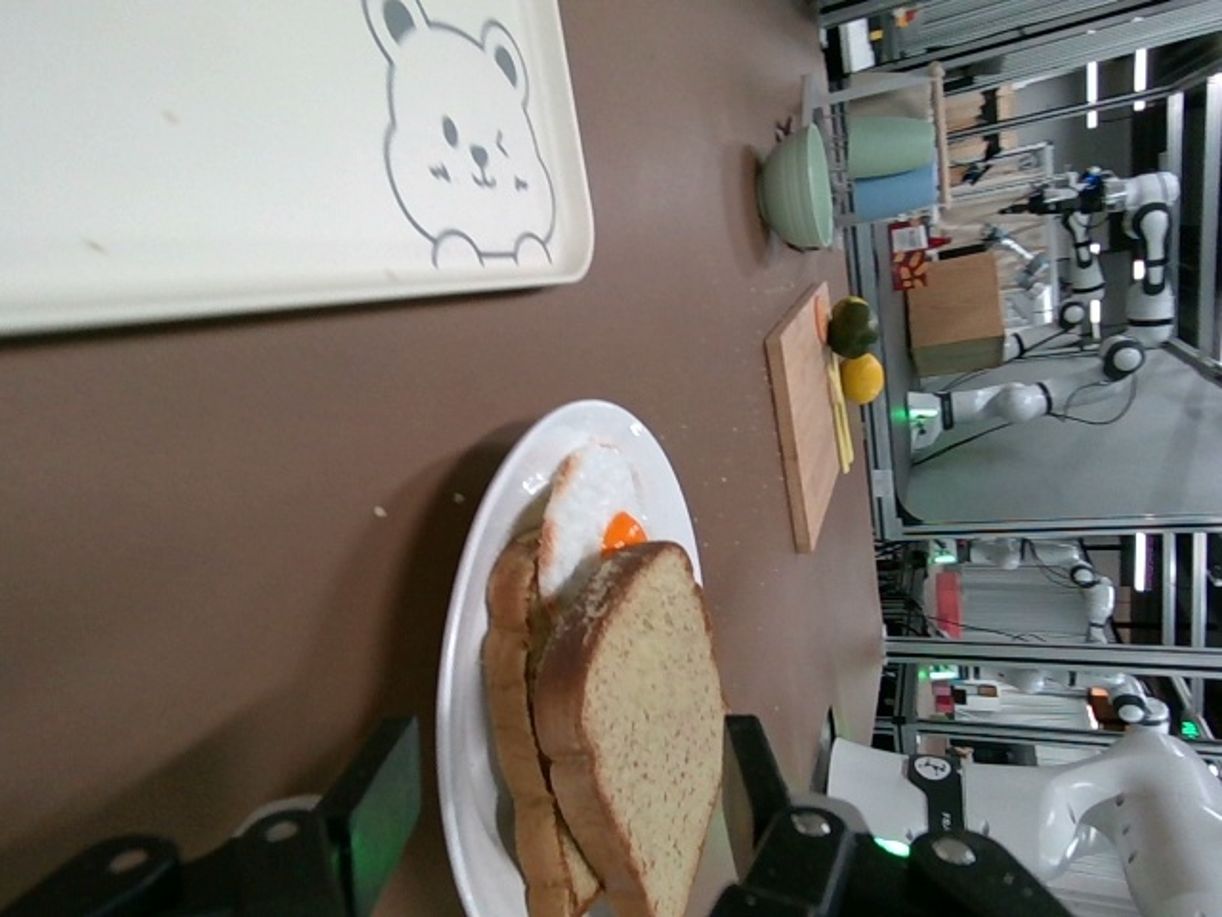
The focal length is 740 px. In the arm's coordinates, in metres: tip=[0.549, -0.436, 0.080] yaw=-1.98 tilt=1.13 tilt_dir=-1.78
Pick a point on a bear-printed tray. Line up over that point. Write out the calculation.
Bear-printed tray: at (218, 157)
Spot straight below the gripper: (301, 713)
Offset right in the image ≈ -0.030 m
Offset up in the image ≈ 0.144 m
Image right, in the arm's axes = (cos(yaw), sin(yaw)) = (cos(-1.98), sin(-1.98)) = (-0.398, -0.917)
Image up, in the arm's axes = (-sin(yaw), cos(yaw)) = (0.917, -0.398)
Move = offset right × image right + offset up × image up = -0.030 × (-0.398, -0.917) + 0.144 × (0.917, -0.398) = (0.144, -0.030) m
Target = tip + move = (0.549, -0.436) + (0.144, -0.030) = (0.693, -0.466) m
Length of the move = √(0.144² + (-0.030)²) = 0.147 m
Already lined up (within 0.02 m)? 0.147 ≥ 0.02, so no
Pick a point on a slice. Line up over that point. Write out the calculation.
Slice: at (631, 707)
Spot straight below the gripper: (301, 713)
Offset right in the image ≈ 0.093 m
Offset up in the image ≈ -0.014 m
Image right, in the arm's axes = (cos(yaw), sin(yaw)) = (cos(-1.98), sin(-1.98)) = (-0.398, -0.917)
Image up, in the arm's axes = (-sin(yaw), cos(yaw)) = (0.917, -0.398)
Move = offset right × image right + offset up × image up = 0.093 × (-0.398, -0.917) + (-0.014) × (0.917, -0.398) = (-0.050, -0.080) m
Target = tip + move = (0.549, -0.436) + (-0.050, -0.080) = (0.499, -0.516) m
Length of the move = √((-0.050)² + (-0.080)²) = 0.094 m
Already lined up (within 0.02 m)? 0.094 ≥ 0.02, so no
